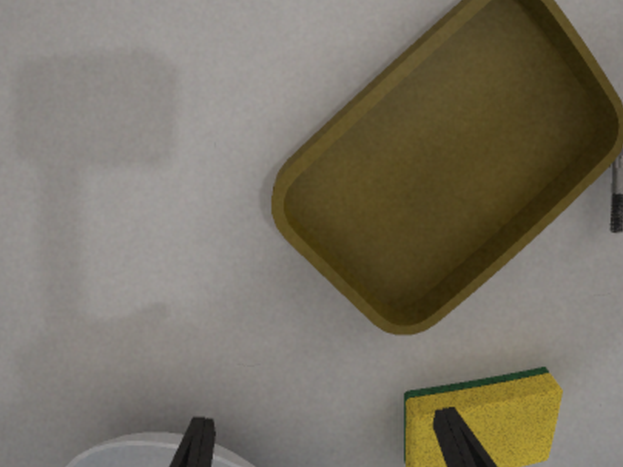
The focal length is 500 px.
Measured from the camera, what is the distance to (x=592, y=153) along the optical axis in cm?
22.1

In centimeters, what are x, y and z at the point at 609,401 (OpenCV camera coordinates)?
(20.4, 11.5, 29.0)

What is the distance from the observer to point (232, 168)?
0.232 meters

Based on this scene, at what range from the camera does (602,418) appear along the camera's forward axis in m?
0.294

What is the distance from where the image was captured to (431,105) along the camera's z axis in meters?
0.222

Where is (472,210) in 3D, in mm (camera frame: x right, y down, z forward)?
(79, -11, 239)

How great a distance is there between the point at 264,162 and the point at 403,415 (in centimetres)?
16.8

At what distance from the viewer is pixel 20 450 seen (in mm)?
289

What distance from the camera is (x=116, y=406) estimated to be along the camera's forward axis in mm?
275

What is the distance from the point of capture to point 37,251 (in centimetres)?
24.2

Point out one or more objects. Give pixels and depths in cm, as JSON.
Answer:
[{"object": "bolt", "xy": [619, 187], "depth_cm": 22.7}, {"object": "tray", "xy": [452, 157], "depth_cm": 23.0}, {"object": "sponge", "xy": [494, 416], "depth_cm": 25.4}]

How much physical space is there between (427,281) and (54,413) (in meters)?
0.241

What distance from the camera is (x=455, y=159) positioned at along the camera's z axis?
230 millimetres

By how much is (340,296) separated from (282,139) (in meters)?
0.085
